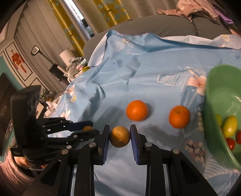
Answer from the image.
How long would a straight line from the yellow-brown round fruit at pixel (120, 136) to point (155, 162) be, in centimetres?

5.5 cm

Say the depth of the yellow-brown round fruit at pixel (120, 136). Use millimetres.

103 mm

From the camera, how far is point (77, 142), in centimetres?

12.7 cm

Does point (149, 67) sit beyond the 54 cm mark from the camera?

no

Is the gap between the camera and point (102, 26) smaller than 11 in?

no

